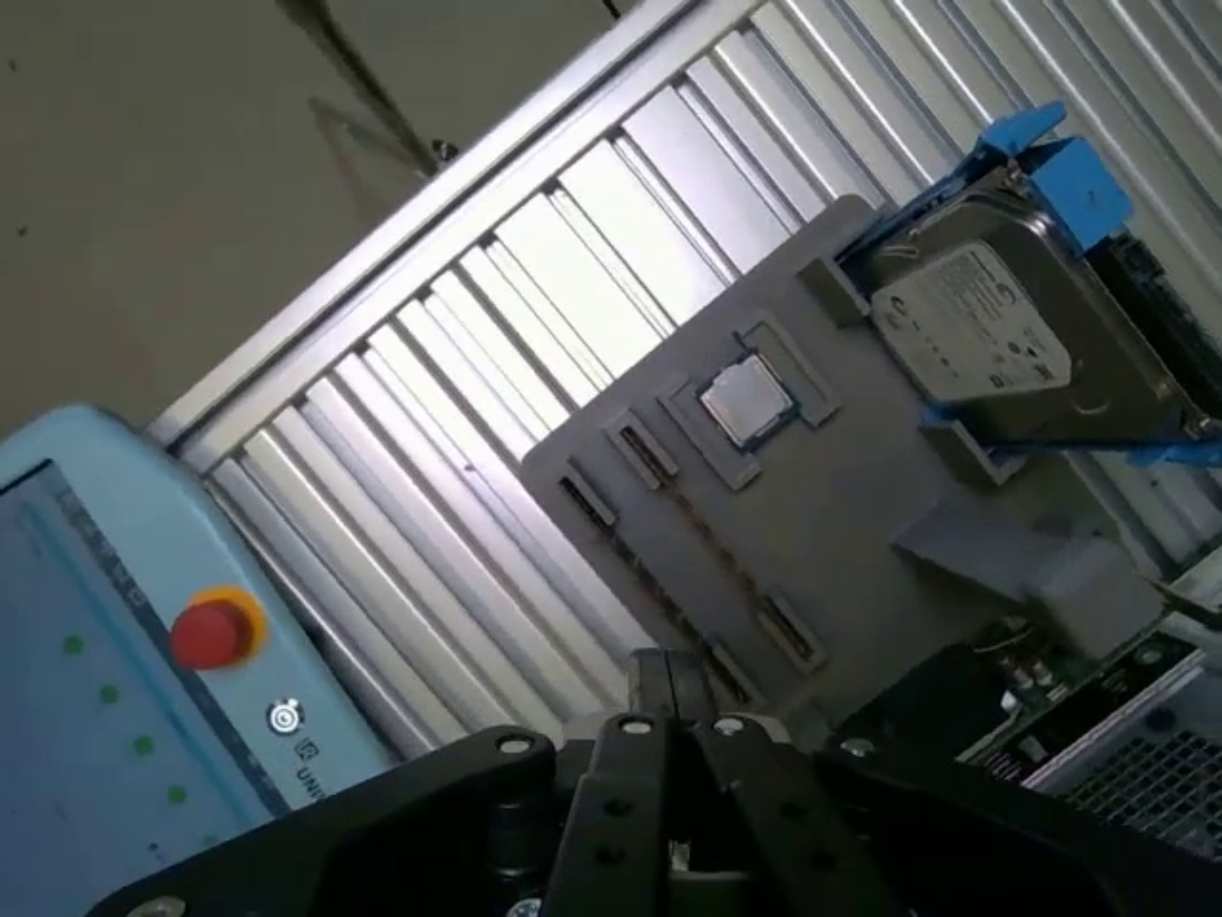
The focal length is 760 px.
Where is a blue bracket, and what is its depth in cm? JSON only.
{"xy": [1083, 193], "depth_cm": 20.2}
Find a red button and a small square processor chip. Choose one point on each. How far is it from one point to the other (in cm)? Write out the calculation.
Red button: at (214, 627), depth ~ 31.6 cm
Small square processor chip: at (739, 396), depth ~ 34.5 cm
Gap across the image ~ 24.7 cm
Depth gap = 34.5 - 31.6 = 2.9 cm
Distance = sqrt(gap across the image**2 + depth gap**2) = sqrt(24.7**2 + 2.9**2) = 24.9 cm
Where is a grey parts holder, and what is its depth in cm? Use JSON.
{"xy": [839, 495], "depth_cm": 35.9}
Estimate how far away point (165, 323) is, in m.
1.102
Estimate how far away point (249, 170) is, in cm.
109.2
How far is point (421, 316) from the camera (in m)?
0.361
